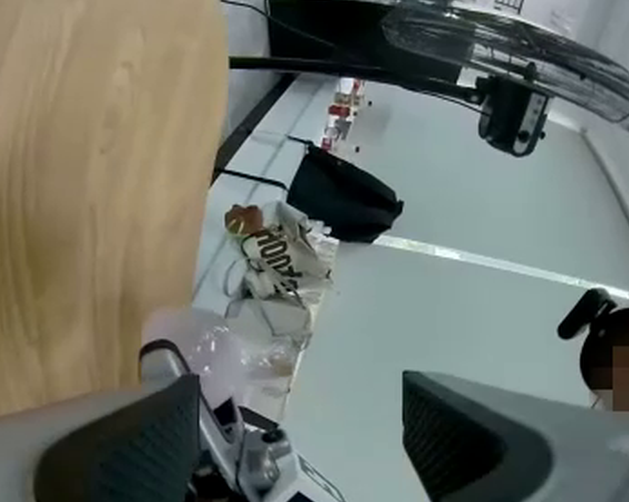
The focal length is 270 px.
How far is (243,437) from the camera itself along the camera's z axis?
19.8 cm

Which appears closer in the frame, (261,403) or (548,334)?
(261,403)

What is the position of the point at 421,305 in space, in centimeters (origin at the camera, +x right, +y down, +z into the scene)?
(44.0, 22.6, 107.8)

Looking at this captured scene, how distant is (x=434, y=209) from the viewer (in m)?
1.360

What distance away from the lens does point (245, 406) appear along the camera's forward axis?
78.2 cm

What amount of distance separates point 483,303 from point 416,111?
152.5 cm

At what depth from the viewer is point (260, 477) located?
0.151 meters

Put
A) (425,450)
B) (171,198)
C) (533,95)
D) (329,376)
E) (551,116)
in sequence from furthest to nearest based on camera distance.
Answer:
(551,116) → (329,376) → (533,95) → (171,198) → (425,450)

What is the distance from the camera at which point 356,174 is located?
1.209 m

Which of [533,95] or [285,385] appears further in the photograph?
[285,385]

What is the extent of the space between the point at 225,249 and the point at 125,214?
2.033 ft

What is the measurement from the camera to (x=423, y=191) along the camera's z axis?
4.680 feet

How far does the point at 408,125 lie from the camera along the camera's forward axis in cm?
176.0

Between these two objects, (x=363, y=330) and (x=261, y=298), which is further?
(x=363, y=330)

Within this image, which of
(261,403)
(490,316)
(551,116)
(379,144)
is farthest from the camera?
(551,116)

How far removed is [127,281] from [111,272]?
0.033 meters

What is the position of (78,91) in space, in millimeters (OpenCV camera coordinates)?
(-216, -145, 181)

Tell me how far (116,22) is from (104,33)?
2.0 cm

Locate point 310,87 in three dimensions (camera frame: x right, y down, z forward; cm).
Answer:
(-2.2, -104.8, 159.1)

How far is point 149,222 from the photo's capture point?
1.070 feet

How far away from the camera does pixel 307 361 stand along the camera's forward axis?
953 millimetres

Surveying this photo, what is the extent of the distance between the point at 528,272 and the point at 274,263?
120.6 centimetres

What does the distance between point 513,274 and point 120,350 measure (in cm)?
147.1
